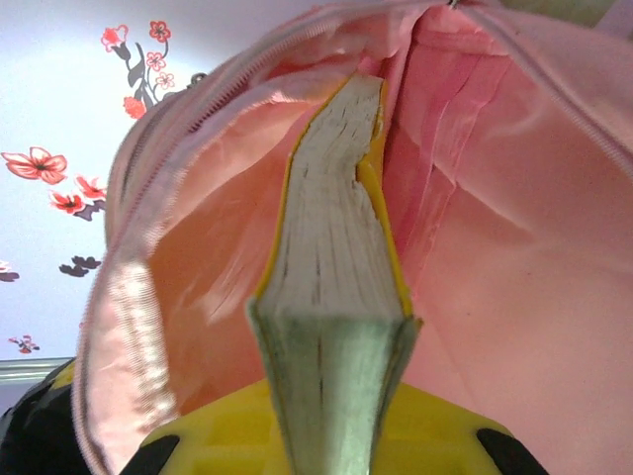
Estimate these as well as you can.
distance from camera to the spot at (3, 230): 54.5 cm
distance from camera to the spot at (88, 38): 38.9 cm
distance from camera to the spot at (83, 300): 69.3 cm
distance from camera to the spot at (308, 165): 7.3 cm
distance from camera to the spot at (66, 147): 47.2 cm
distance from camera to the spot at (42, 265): 61.1 cm
